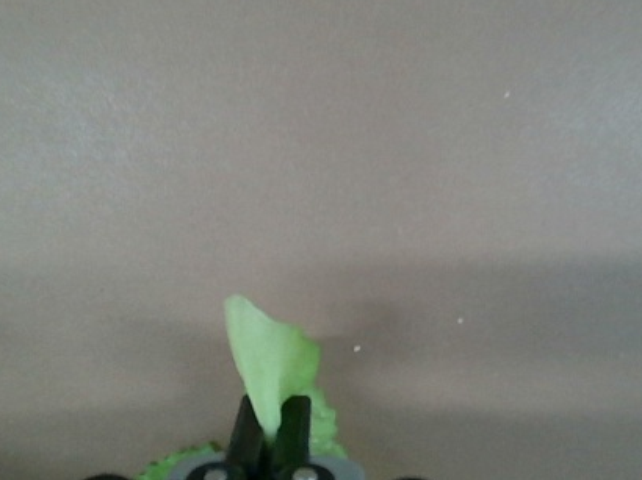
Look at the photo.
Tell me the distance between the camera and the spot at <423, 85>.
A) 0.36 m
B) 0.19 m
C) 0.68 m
B

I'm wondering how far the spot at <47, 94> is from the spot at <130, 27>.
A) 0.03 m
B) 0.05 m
A

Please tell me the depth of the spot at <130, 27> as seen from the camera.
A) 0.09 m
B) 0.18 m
B

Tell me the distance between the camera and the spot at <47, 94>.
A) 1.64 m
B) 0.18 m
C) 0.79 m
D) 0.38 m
B

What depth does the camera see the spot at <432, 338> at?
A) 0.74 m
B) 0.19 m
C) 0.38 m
B

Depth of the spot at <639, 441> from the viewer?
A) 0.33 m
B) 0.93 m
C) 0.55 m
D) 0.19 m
D

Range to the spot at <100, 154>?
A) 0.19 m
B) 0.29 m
A

